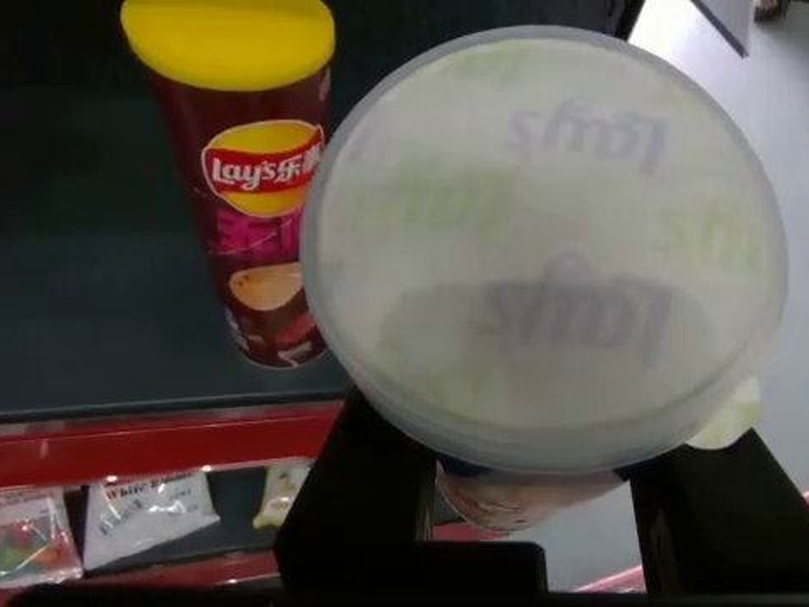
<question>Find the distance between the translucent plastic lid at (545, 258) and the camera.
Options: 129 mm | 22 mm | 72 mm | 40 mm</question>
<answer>72 mm</answer>
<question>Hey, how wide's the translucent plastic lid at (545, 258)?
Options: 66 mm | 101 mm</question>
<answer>66 mm</answer>
